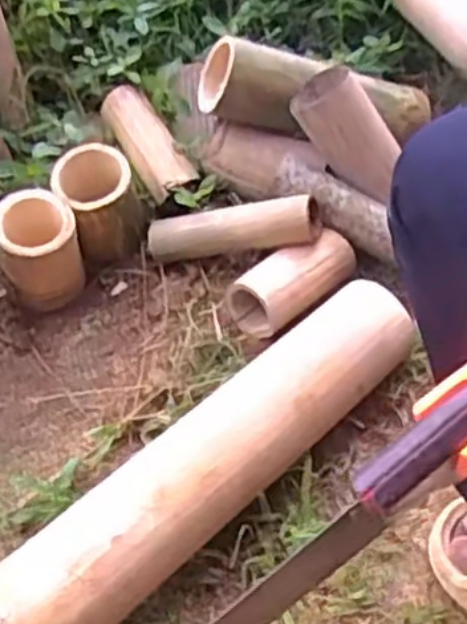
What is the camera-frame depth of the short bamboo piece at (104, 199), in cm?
88.9
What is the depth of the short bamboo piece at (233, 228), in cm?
84.0
